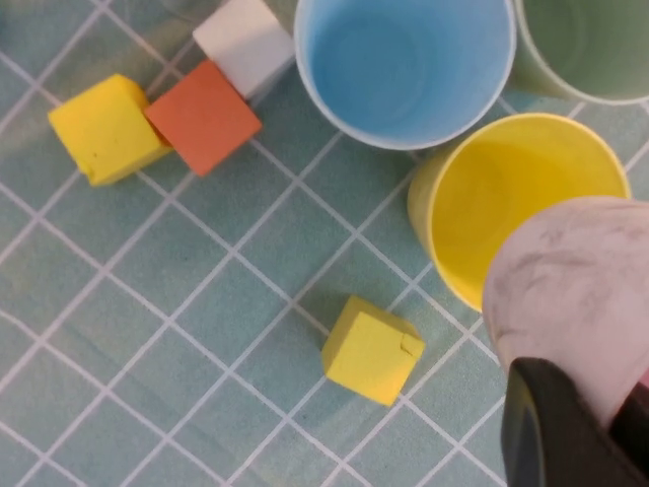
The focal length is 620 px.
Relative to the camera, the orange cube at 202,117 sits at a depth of 0.263 m.
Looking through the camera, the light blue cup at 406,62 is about 0.301 m away.
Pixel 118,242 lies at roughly 0.304 m from the camera.
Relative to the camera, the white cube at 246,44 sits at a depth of 0.268 m.
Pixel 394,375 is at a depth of 0.286 m.
